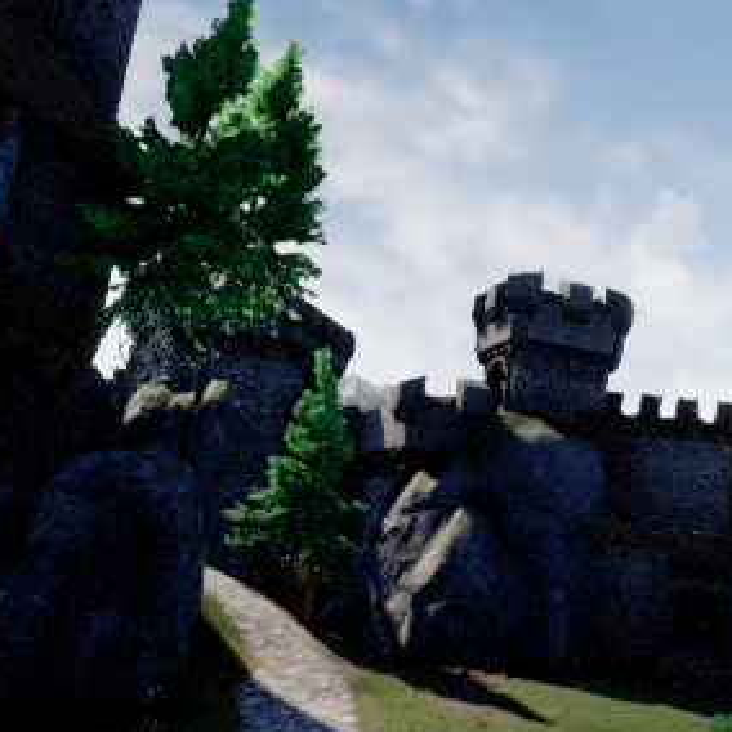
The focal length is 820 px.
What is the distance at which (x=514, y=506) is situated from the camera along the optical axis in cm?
3465

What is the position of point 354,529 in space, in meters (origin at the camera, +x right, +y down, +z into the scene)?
(-0.28, 9.55, 48.66)

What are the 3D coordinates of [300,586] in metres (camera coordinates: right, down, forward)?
(-2.15, 8.19, 31.36)

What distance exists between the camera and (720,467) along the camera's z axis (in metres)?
38.9

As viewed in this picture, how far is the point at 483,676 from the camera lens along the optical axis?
1123 inches

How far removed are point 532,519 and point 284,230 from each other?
1566cm

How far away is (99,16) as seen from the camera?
2902 cm

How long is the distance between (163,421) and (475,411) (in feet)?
53.9

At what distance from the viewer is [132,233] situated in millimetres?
22207

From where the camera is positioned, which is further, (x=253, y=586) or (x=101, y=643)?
(x=253, y=586)

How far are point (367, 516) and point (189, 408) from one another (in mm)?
22333

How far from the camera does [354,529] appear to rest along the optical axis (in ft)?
160

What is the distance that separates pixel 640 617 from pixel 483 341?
55.8 feet

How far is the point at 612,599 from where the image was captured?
32930mm

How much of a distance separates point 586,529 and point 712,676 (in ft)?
24.6

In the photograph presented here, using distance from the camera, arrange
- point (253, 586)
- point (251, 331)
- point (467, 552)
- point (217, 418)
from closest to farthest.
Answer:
point (217, 418)
point (467, 552)
point (253, 586)
point (251, 331)

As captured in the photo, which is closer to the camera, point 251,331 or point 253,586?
point 253,586

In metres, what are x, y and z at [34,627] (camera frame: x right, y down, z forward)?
(-6.63, 5.45, 18.55)

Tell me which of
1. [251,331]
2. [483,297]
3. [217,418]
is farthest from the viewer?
[251,331]

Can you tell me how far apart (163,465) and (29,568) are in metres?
3.35

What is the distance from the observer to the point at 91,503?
62.2ft

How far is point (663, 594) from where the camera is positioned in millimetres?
32225
